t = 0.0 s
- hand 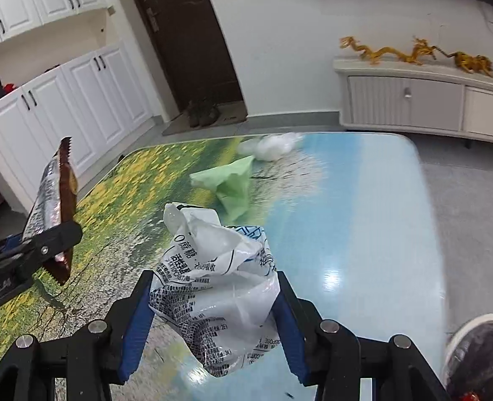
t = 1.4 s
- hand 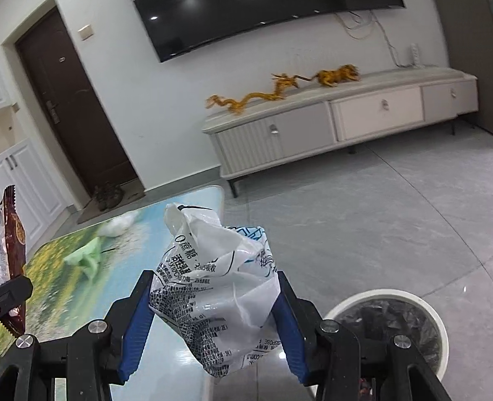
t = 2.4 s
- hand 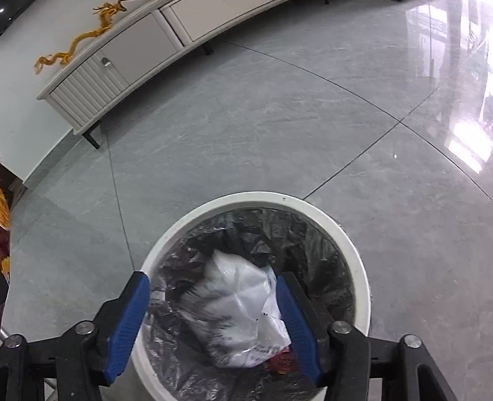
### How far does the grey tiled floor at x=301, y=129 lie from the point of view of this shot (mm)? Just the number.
672

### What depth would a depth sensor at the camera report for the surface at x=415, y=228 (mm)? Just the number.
435

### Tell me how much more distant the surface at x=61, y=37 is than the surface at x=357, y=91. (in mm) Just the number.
155

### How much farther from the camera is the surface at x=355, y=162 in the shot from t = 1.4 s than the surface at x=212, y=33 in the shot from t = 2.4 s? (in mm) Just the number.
305

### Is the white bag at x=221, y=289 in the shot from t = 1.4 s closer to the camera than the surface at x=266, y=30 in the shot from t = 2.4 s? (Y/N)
Y.

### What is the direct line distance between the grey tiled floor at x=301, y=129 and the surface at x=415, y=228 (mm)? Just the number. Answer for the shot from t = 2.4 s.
386

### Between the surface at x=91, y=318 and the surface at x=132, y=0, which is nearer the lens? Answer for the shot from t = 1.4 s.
surface at x=91, y=318

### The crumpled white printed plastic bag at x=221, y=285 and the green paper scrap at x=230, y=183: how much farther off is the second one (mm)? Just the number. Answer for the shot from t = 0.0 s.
195

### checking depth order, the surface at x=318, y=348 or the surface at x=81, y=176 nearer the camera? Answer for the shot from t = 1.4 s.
surface at x=318, y=348

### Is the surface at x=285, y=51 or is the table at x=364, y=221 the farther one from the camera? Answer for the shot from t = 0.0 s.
surface at x=285, y=51

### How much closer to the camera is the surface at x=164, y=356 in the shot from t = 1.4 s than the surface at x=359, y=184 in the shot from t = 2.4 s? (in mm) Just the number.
318

